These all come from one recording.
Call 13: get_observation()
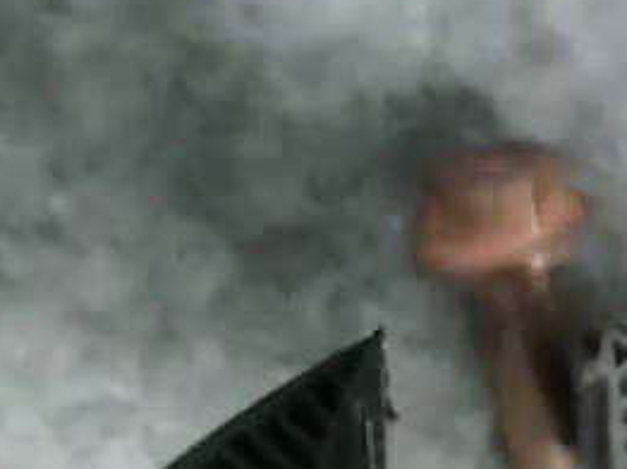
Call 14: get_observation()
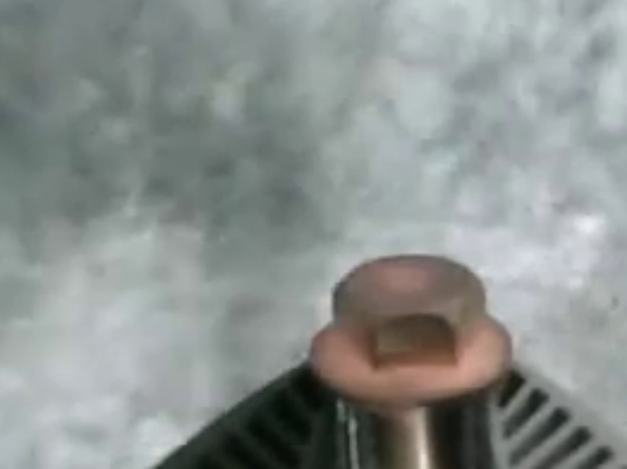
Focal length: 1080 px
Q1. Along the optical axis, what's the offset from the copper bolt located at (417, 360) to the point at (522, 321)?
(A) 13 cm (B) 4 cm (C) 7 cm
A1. (B) 4 cm

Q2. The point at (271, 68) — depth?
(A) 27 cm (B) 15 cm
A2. (B) 15 cm

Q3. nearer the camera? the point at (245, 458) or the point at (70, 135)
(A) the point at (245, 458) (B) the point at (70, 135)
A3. (A) the point at (245, 458)

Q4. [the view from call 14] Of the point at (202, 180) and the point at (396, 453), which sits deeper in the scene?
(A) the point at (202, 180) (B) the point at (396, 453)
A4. (A) the point at (202, 180)

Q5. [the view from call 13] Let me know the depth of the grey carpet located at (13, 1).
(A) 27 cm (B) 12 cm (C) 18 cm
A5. (B) 12 cm

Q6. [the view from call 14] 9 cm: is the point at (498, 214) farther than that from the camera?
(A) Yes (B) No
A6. (A) Yes

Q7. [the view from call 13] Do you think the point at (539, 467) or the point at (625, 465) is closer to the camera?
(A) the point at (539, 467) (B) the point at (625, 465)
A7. (B) the point at (625, 465)

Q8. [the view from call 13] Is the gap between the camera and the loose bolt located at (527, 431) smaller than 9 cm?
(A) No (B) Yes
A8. (A) No

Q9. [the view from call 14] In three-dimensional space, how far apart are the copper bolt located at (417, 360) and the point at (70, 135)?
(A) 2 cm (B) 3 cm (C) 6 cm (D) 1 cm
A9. (C) 6 cm

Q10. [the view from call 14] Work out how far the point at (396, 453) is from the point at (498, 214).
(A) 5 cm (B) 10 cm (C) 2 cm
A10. (A) 5 cm

